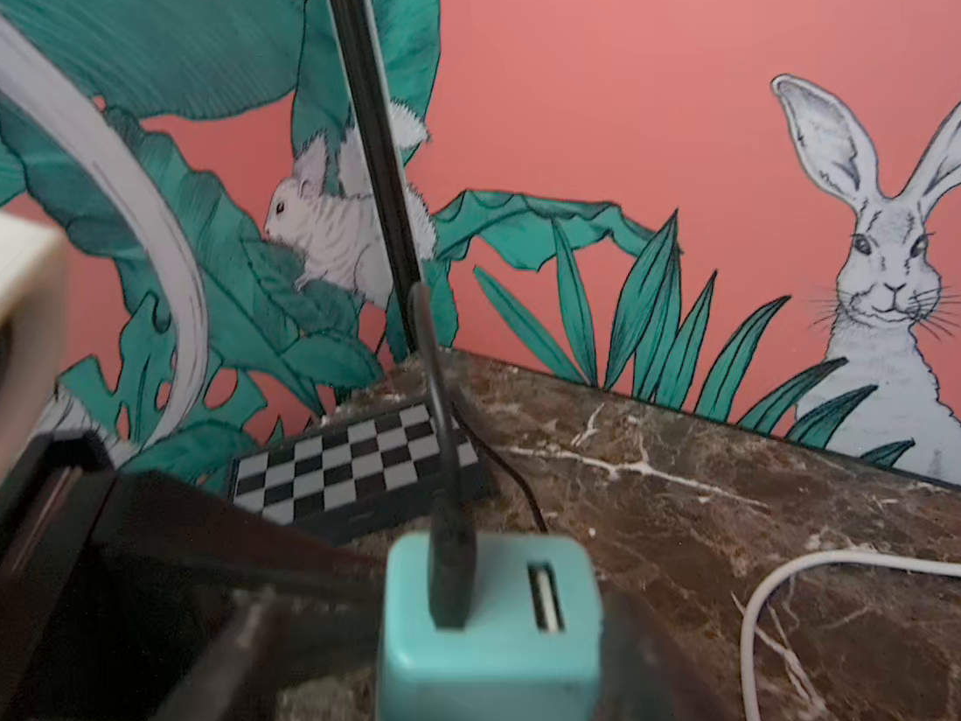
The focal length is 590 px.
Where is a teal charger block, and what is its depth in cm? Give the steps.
Position in the image: (493, 685)
Edge pixels: (380, 658), (599, 664)
Size in the image = sqrt((599 - 380)^2 + (664 - 658)^2) = 219 px
True size ≈ 3.4 cm
Depth = focal length * true size / size in the image = 590 * 3.4 / 219 = 9.2 cm
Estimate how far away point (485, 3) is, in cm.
60.1
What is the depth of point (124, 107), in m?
0.55
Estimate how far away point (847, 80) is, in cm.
42.7
